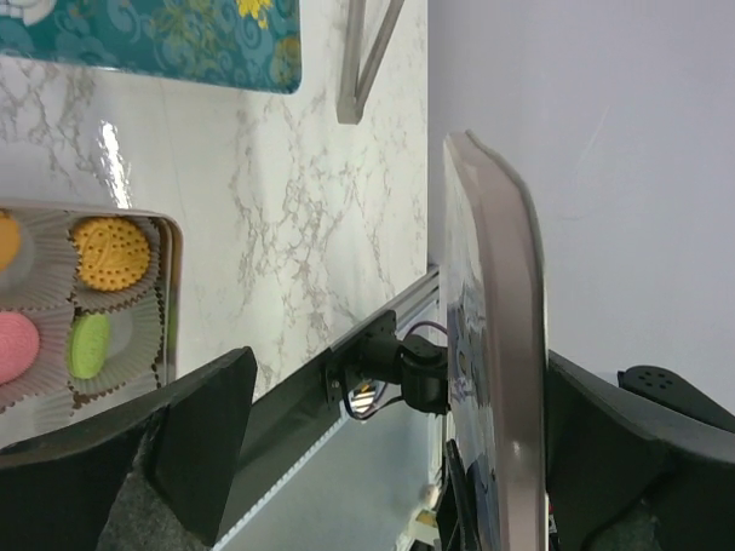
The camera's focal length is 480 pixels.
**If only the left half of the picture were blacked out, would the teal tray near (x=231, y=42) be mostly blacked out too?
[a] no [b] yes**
b

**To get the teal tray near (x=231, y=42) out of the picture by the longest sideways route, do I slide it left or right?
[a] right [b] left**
a

